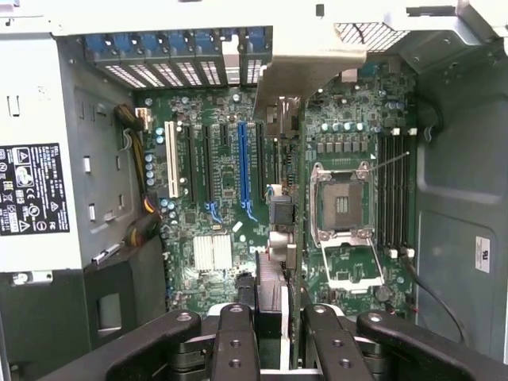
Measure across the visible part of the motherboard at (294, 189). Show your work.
True size ~ 31.7 cm
Opposite edges: (148, 189), (413, 189)
Size in pixels = 413 - 148 = 265 px
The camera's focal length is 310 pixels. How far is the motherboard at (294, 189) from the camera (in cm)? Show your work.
Depth = focal length * true size / size in pixels = 310 * 31.7 / 265 = 37.1 cm
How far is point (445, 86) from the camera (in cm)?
31.4
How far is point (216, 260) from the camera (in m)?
0.37
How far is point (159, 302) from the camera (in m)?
0.34
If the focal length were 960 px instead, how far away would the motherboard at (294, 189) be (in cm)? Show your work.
Depth = focal length * true size / size in pixels = 960 * 31.7 / 265 = 114.8 cm
